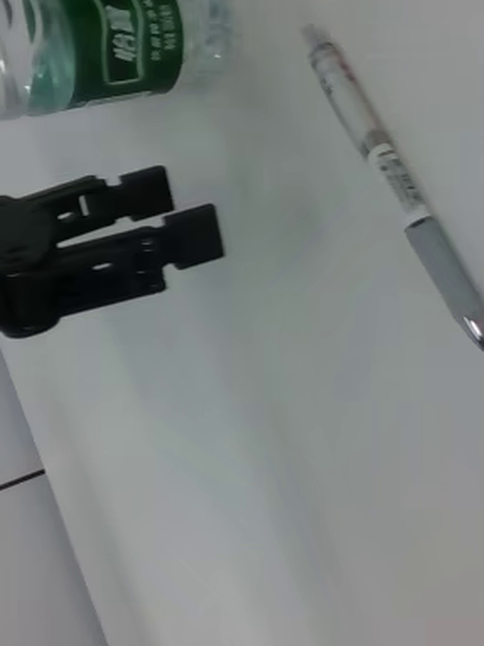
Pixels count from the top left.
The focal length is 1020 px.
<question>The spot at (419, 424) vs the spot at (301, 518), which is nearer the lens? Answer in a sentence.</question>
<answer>It looks like the spot at (419, 424) is nearer.</answer>
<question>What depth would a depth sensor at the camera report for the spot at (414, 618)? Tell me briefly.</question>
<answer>Depth: 47.0 cm.</answer>
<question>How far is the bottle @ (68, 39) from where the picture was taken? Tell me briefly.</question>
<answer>Approximately 42.1 cm.</answer>
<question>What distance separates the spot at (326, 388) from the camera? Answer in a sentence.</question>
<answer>It's 48.0 cm away.</answer>
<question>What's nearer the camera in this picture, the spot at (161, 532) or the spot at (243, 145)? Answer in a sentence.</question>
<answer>Pretty sure it's the spot at (243, 145).</answer>
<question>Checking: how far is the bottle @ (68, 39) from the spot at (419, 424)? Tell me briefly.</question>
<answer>Approximately 21.7 cm.</answer>
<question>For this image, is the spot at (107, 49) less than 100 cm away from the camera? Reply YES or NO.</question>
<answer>YES.</answer>
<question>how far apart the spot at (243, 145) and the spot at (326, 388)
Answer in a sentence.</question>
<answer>That's roughly 12.2 cm.</answer>
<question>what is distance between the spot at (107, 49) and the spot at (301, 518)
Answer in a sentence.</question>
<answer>They're about 25.5 cm apart.</answer>
